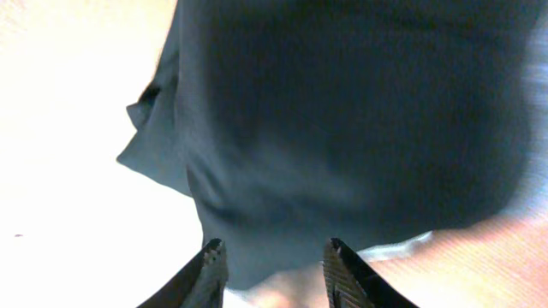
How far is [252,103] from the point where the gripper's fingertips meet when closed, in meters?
0.104

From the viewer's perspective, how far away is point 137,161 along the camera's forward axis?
0.186 m

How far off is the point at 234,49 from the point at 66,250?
253 millimetres

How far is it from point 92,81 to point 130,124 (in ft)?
0.137

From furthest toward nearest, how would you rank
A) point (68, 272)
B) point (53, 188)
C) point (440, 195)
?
point (68, 272), point (53, 188), point (440, 195)

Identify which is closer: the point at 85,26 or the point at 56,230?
the point at 85,26

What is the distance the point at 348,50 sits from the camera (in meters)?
0.174

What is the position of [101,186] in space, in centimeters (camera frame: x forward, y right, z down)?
(24.4, -15.5, 2.8)

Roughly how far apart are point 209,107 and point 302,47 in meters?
0.069

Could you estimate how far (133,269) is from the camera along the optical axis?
0.275 m

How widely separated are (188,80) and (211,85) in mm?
16

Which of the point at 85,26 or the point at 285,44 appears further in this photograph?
the point at 85,26

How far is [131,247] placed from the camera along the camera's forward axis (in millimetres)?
267

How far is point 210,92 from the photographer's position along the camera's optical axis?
0.172 m

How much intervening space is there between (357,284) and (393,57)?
0.509 feet

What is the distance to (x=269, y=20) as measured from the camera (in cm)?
16.7

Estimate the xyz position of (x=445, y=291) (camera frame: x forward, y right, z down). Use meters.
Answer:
(0.318, 0.196, 0.159)

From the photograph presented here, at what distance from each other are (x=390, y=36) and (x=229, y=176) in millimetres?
136

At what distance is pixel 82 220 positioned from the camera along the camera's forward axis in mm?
254

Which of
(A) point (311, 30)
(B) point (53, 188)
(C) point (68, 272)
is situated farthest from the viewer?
(C) point (68, 272)

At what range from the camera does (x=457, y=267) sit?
308 mm

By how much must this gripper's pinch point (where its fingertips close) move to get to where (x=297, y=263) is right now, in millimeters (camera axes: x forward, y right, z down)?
(113, 17, 49)

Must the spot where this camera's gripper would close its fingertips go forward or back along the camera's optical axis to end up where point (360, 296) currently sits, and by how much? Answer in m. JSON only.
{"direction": "back", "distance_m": 0.037}

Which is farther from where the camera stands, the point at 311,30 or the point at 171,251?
the point at 171,251

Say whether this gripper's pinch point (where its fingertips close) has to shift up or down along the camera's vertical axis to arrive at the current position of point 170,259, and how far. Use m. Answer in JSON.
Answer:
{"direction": "down", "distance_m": 0.071}

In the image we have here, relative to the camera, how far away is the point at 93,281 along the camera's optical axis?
0.277 m

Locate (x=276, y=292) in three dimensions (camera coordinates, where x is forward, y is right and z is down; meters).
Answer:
(0.297, 0.001, 0.148)
